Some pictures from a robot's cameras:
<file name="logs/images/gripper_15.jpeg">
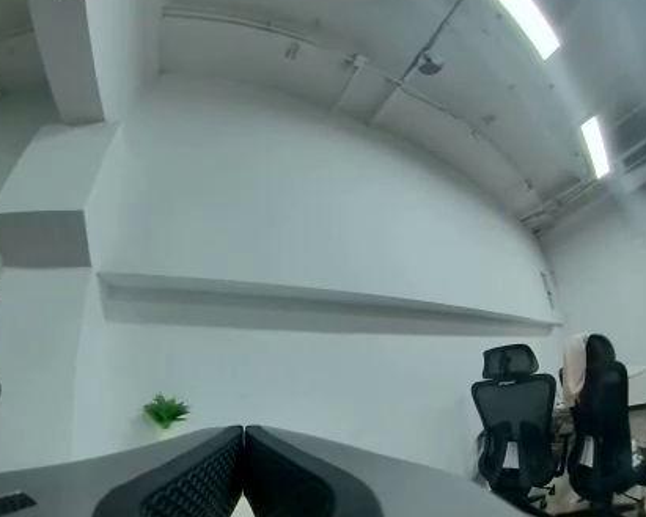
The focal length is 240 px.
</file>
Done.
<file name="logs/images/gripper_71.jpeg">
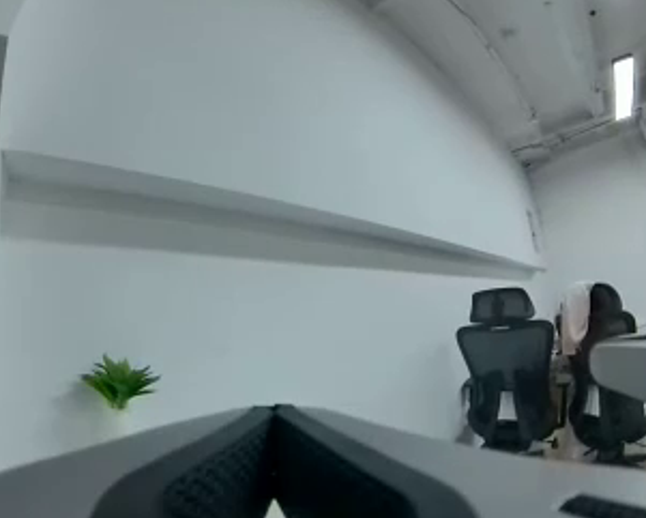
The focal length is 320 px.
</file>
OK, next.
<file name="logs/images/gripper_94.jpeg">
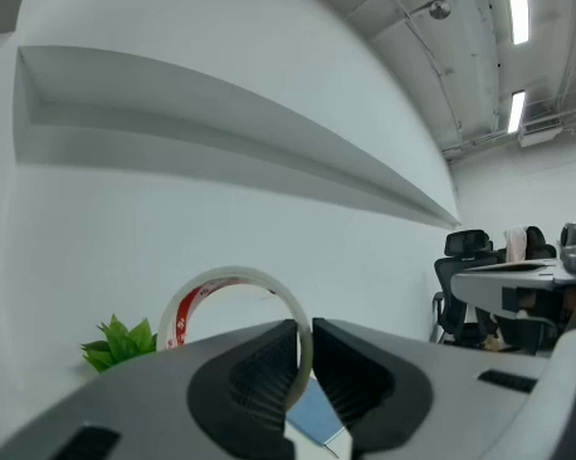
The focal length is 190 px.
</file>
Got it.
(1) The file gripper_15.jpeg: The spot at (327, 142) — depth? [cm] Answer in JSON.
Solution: {"result_cm": 156.9}
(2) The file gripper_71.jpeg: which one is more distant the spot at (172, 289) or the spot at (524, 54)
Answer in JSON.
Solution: {"result": "spot at (524, 54)"}
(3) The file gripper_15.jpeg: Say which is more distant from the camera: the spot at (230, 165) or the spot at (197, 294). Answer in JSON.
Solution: {"result": "spot at (230, 165)"}
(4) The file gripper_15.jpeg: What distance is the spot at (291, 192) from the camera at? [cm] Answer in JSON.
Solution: {"result_cm": 117.9}
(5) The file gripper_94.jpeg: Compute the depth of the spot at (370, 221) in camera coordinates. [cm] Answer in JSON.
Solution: {"result_cm": 83.2}
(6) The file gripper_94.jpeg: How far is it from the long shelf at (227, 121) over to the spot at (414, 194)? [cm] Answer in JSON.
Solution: {"result_cm": 118.8}
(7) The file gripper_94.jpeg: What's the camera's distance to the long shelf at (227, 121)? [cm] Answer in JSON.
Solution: {"result_cm": 41.8}
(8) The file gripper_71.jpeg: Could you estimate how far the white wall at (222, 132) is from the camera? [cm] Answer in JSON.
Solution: {"result_cm": 83.7}
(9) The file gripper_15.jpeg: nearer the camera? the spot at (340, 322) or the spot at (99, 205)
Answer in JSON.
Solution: {"result": "spot at (99, 205)"}
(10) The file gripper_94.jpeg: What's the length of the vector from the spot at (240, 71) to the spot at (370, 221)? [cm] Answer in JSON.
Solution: {"result_cm": 75.8}
